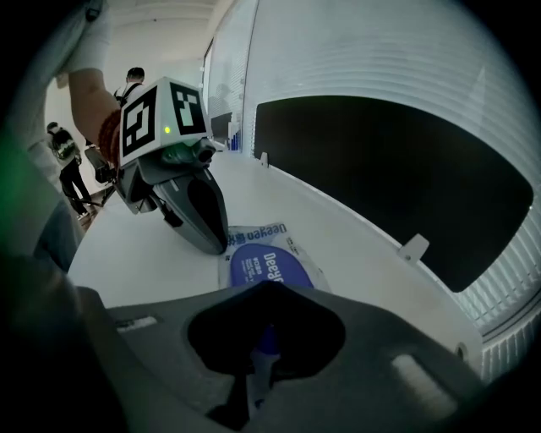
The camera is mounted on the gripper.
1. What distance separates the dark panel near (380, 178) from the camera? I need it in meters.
0.202 meters
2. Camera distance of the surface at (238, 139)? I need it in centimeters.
68.4 centimeters
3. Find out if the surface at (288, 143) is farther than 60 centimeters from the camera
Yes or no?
no
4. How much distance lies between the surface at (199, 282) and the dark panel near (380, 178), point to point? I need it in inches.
13.6 inches
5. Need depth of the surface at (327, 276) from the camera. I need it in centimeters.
16.1 centimeters
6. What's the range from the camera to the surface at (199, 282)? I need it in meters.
0.130 meters
